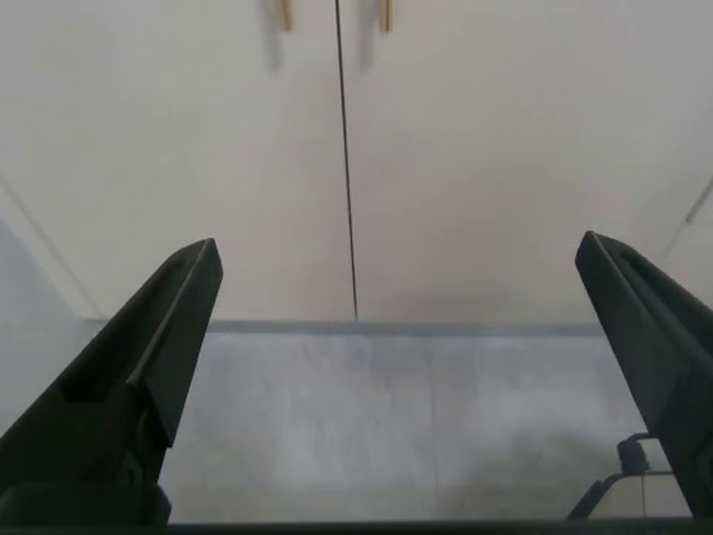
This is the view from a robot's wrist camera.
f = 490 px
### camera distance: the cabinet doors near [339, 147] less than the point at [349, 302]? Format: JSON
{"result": true}

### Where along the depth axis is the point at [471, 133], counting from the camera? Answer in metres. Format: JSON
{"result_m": 0.477}

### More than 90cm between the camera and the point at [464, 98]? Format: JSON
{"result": false}

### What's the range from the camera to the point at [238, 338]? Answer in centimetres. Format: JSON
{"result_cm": 87.2}

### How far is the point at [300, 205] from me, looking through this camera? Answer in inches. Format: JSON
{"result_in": 22.2}

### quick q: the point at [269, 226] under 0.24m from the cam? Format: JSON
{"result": false}

